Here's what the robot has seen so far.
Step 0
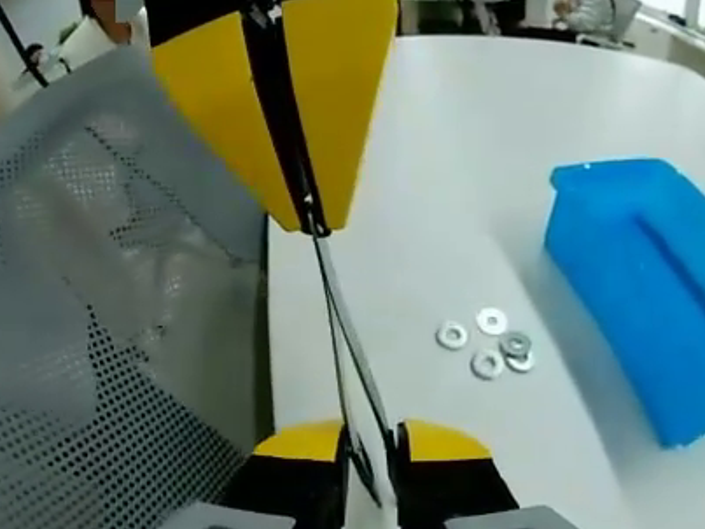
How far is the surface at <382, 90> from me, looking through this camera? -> Close to 40.7 centimeters.
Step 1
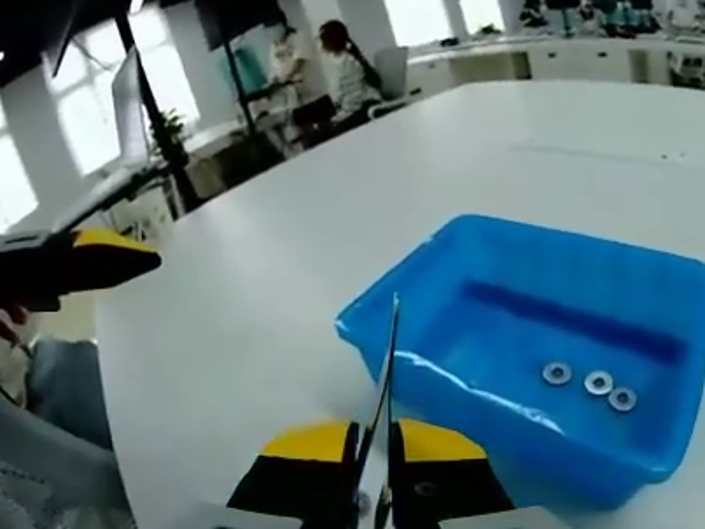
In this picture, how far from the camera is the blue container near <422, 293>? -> It's about 22.1 centimeters away.
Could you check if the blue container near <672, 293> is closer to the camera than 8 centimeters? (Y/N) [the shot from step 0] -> N
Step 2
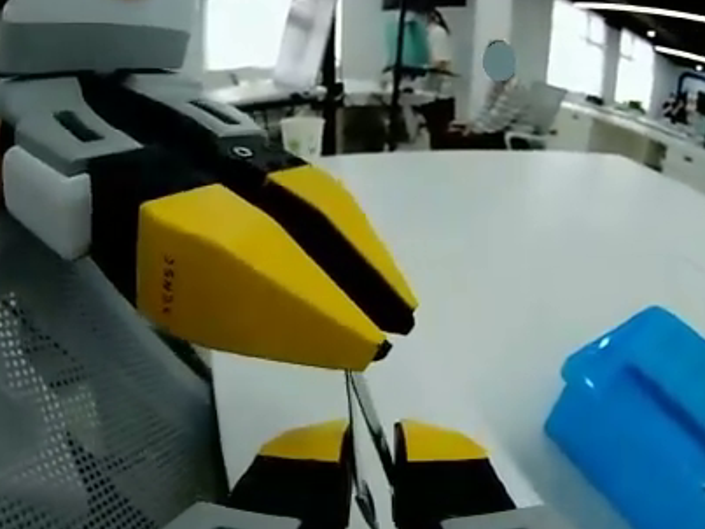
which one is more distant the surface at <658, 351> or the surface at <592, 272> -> The surface at <592, 272> lies farther out.
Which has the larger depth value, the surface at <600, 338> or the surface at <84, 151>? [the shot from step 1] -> The more distant is the surface at <84, 151>.
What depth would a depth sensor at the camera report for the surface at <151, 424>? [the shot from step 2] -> Roughly 15.3 centimeters from the viewpoint.
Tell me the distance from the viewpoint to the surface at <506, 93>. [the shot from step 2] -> It's roughly 179.9 centimeters from the lens.
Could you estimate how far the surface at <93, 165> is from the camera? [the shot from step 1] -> Its depth is about 317.0 centimeters.
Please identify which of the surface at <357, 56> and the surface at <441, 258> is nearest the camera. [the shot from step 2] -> The surface at <441, 258>, by the look of it.
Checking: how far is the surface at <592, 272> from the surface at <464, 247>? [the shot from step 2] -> Best guess: 14.4 centimeters.
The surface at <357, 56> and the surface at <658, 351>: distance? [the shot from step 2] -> Approximately 441.6 centimeters.
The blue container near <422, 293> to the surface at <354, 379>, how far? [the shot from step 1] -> Just about 6.7 centimeters.
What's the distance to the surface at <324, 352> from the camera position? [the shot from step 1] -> Depth: 24.5 centimeters.
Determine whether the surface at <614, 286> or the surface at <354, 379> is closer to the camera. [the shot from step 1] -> Going with the surface at <614, 286>.
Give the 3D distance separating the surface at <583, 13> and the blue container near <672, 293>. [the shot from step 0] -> roughly 208.2 centimeters
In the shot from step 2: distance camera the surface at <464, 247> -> It's 37.1 centimeters away.
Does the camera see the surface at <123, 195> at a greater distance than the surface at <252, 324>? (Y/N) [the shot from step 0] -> N
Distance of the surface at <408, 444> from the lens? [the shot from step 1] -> The surface at <408, 444> sits about 8.9 centimeters away.
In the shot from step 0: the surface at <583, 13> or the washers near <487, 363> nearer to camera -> The washers near <487, 363>.
